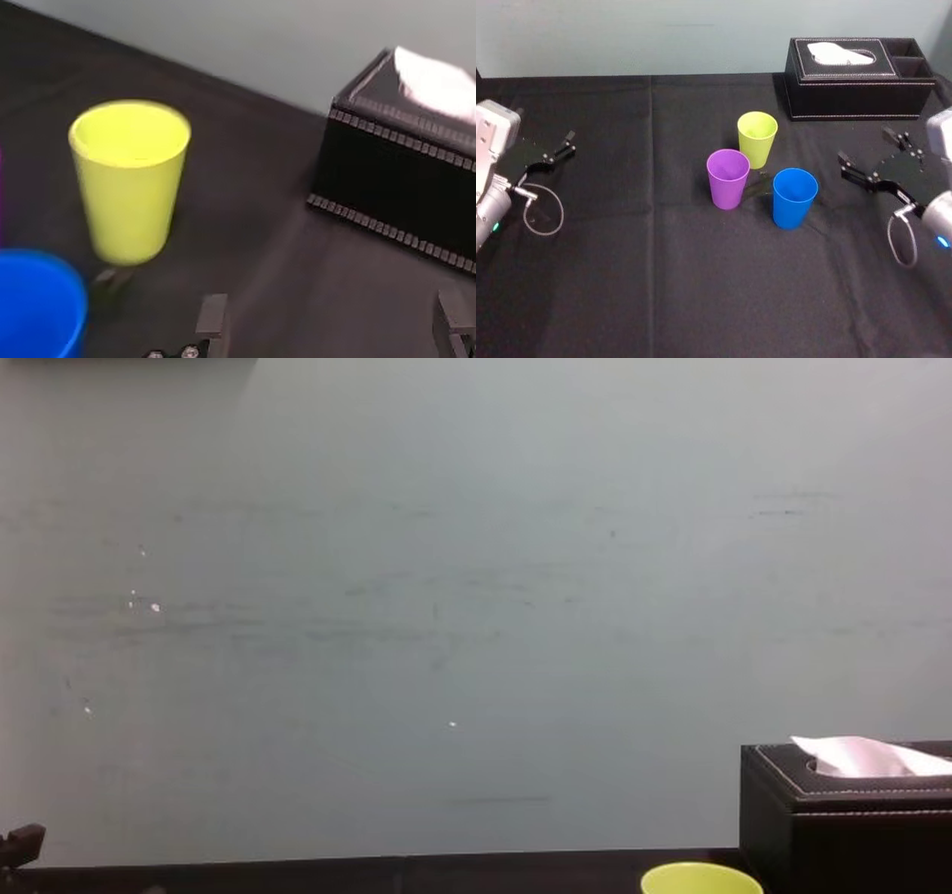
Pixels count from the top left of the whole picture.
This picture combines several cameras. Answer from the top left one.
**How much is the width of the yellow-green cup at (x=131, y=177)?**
5.7 centimetres.

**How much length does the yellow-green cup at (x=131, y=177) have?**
9.6 centimetres.

